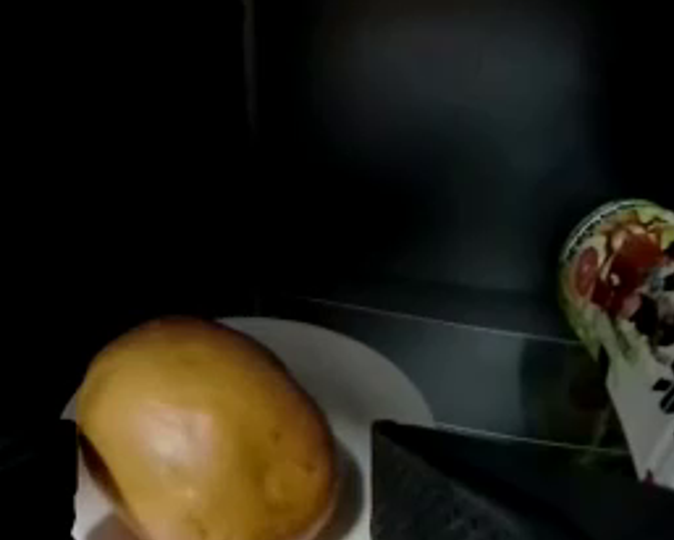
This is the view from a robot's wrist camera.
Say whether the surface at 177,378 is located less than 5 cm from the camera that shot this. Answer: No.
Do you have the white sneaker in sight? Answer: No.
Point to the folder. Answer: I don't see any folder in this image.
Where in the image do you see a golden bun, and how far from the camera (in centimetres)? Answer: 203,439, 8.6 cm
